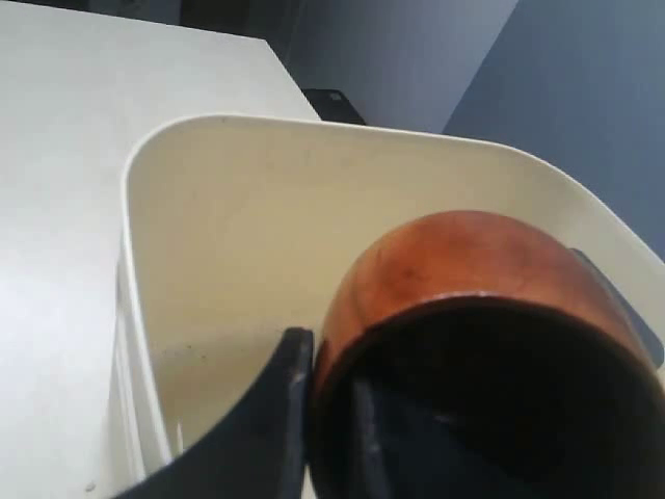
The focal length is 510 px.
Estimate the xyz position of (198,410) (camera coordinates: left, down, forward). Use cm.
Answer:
(6.7, 9.3, 26.4)

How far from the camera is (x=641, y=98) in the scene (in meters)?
0.561

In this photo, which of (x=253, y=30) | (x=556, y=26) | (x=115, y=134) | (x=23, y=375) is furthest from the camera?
(x=253, y=30)

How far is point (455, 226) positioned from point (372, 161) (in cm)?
14.7

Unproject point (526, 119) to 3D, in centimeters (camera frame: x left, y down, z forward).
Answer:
(-26.4, -14.7, 69.5)

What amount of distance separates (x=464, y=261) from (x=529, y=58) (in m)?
0.682

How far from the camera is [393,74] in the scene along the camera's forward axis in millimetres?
960

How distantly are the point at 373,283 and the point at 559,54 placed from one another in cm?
65.7

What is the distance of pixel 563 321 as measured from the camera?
0.273ft

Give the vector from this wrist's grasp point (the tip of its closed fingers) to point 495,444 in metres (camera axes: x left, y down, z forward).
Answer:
(-0.042, 0.022, 0.010)

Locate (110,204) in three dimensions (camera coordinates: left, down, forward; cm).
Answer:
(14.6, -1.6, 34.1)

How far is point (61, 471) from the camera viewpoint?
0.221m

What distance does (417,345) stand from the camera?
0.434 ft

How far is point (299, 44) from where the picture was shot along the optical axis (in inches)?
50.74

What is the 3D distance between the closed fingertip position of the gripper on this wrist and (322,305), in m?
0.188

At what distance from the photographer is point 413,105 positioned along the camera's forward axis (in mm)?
913

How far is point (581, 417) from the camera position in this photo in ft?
0.380

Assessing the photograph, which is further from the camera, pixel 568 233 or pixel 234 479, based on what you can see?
pixel 568 233

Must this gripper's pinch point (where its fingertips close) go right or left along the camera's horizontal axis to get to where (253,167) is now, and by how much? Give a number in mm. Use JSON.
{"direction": "left", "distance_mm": 33}

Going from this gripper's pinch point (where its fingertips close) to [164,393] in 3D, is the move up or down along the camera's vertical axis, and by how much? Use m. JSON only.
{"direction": "down", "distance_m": 0.052}

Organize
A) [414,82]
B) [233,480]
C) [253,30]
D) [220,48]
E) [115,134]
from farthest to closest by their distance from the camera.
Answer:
1. [253,30]
2. [414,82]
3. [220,48]
4. [115,134]
5. [233,480]

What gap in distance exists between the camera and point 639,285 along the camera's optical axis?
0.882 ft

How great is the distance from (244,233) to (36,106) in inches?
9.63

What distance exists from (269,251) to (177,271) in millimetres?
47

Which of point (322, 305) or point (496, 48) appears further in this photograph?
point (496, 48)

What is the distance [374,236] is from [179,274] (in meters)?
0.105
